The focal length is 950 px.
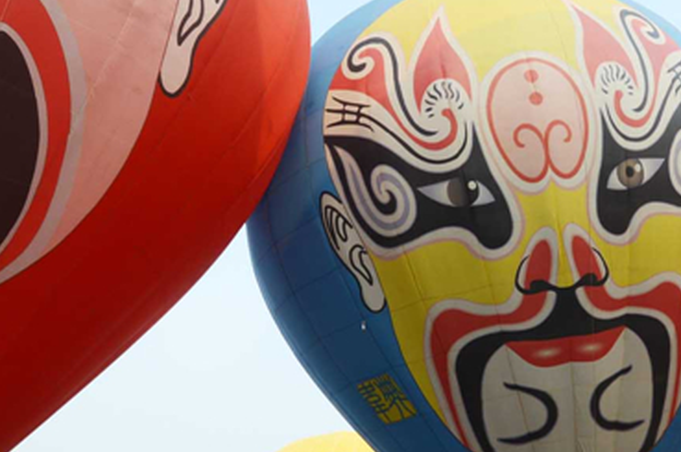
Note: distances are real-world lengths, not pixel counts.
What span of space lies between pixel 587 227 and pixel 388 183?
2473 mm

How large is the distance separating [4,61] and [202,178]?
228cm

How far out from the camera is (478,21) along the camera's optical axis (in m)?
12.2

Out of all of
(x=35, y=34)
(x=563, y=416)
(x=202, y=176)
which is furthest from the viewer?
(x=563, y=416)

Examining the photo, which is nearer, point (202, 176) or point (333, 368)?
point (202, 176)

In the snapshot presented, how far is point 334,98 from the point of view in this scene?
12250 mm

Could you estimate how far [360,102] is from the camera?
12024mm

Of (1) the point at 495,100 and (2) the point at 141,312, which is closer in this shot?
(2) the point at 141,312

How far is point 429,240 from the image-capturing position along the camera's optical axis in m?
11.5

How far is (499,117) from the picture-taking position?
1150 centimetres

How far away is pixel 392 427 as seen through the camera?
41.7ft

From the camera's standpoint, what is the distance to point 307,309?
42.7 ft

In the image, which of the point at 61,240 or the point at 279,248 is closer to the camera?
the point at 61,240

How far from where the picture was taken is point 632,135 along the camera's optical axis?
11.6 m

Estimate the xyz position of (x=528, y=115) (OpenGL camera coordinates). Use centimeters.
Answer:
(229, 135, -1148)

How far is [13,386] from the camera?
8796 millimetres

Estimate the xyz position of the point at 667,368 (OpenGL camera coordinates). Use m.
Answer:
(4.08, -1.77, -11.67)

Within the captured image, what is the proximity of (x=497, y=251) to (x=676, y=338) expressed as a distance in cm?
261

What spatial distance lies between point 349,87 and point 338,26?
5.84 ft

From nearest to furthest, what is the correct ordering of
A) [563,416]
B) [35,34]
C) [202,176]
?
[35,34] → [202,176] → [563,416]

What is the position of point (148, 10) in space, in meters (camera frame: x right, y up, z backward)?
(-1.71, 1.94, -8.63)

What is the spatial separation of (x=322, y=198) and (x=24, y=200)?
4739 mm

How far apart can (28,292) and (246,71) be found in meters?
3.02
